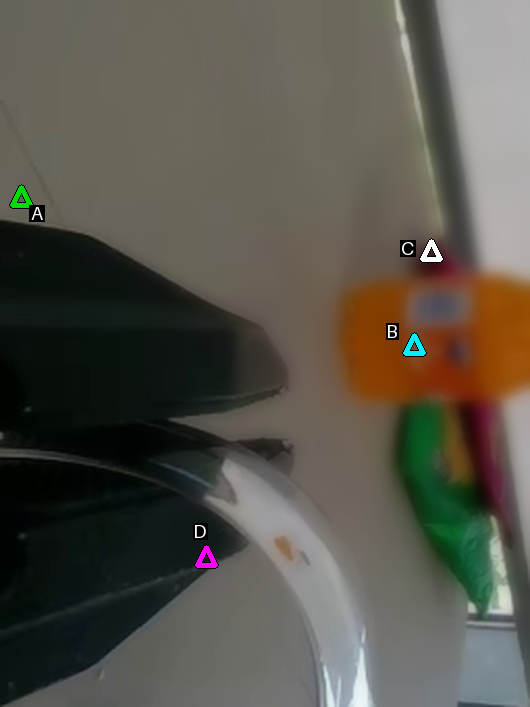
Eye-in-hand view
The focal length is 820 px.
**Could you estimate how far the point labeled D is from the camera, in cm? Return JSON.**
{"result_cm": 7.4}

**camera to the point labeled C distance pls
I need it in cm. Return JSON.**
{"result_cm": 57.8}

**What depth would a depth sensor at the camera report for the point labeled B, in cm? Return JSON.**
{"result_cm": 38.8}

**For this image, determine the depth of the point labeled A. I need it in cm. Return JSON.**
{"result_cm": 19.4}

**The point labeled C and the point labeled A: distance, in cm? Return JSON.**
{"result_cm": 42.4}

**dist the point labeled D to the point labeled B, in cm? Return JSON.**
{"result_cm": 32.4}

